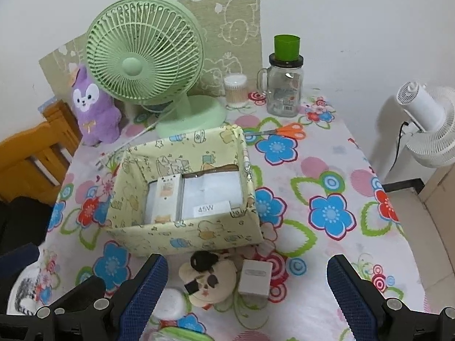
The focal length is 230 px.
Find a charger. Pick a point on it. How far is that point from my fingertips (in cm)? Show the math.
Where the fingertips would meet: at (249, 258), depth ≈ 12.9 cm
Charger: at (256, 277), depth ≈ 27.7 cm
Ahead = object depth - fingertip depth = 27.7 - 12.9 = 14.8 cm
Right of the fingertips ≈ 1.1 cm
Down from the fingertips ≈ 6.8 cm
Distance = √(ahead² + right² + down²) = √(14.8² + 1.1² + 6.8²) = 16.3 cm
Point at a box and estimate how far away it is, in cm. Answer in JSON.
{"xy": [190, 235], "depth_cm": 26.6}
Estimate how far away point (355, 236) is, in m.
0.322
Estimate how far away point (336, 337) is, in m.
0.241
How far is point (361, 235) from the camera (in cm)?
32.2
